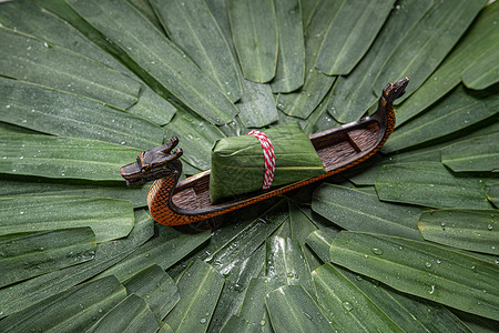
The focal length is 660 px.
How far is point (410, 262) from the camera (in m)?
0.541
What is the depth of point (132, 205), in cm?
57.2
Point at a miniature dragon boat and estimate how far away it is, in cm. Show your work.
Position in the image: (197, 187)
Edge pixels: (149, 198), (393, 127)
Size in pixels = √((393 - 149)² + (198 - 127)²) = 254 px
Actual size ≈ 22.3 cm
Distance from the camera = focal length × actual size / size in pixels = 660 × 22.3 / 254 = 57.9 cm
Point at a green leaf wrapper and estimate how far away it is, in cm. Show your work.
Position in the image: (251, 161)
Edge pixels: (211, 174), (314, 149)
Size in pixels = √((314 - 211)² + (174 - 149)²) = 106 px
Actual size ≈ 9.0 cm
Distance from the camera = focal length × actual size / size in pixels = 660 × 9.0 / 106 = 56.0 cm
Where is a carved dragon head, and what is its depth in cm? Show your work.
Position in the image: (153, 164)
Edge pixels: (124, 178), (181, 151)
Size in pixels = √((181 - 124)² + (178 - 151)²) = 63 px
Actual size ≈ 4.9 cm
Distance from the camera = focal length × actual size / size in pixels = 660 × 4.9 / 63 = 51.3 cm
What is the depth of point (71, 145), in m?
0.598
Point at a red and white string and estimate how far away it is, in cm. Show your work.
Position in the image: (266, 157)
Edge pixels: (261, 131), (271, 185)
Size in pixels = √((271 - 261)² + (185 - 131)²) = 55 px
Actual size ≈ 4.7 cm
Distance from the camera = focal length × actual size / size in pixels = 660 × 4.7 / 55 = 56.4 cm
